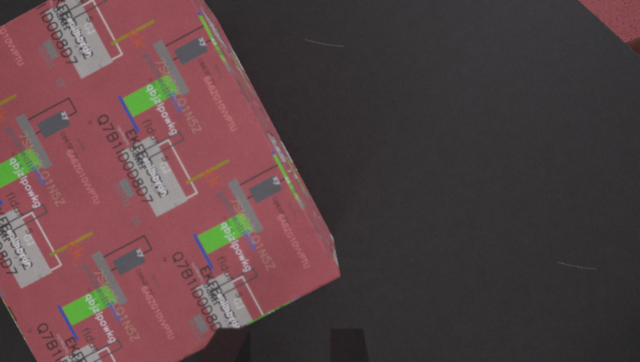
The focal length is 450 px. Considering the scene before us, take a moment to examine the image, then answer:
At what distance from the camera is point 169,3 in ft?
0.472

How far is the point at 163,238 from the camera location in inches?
5.77

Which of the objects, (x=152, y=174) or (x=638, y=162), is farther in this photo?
(x=638, y=162)

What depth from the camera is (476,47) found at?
0.224 metres

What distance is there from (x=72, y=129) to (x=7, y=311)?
0.142 meters

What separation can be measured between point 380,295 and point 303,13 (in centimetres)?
14.8

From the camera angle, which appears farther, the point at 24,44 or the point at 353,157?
the point at 353,157

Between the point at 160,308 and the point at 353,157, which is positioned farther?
the point at 353,157

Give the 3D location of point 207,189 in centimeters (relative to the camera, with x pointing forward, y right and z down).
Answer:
(14.6, -3.7, 0.3)

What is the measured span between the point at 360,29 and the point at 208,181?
123mm

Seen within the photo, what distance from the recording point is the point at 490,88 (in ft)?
0.738

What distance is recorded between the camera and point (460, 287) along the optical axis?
22.9cm

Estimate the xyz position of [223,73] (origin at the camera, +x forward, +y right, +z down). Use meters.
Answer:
(0.145, -0.031, -0.035)

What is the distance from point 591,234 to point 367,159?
120 millimetres

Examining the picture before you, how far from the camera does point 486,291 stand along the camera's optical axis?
0.229m

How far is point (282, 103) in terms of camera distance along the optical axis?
0.225 metres

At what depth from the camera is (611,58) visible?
0.736 ft
